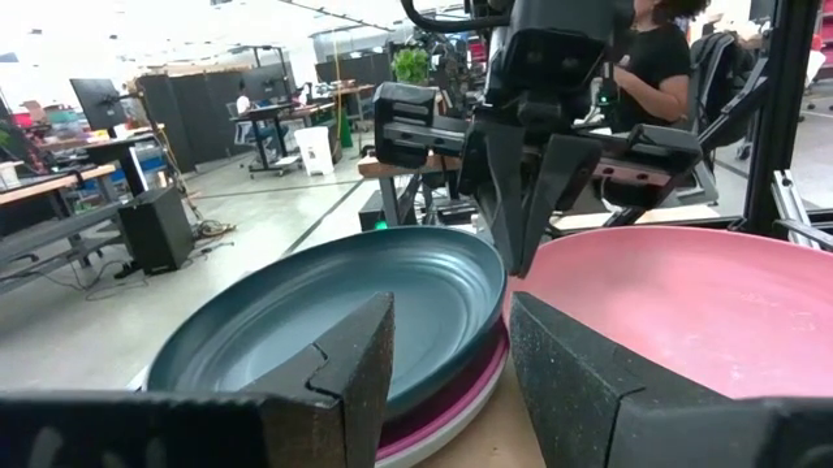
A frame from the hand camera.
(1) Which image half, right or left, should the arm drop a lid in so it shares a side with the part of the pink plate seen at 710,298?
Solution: right
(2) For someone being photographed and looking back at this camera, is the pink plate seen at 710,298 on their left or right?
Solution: left
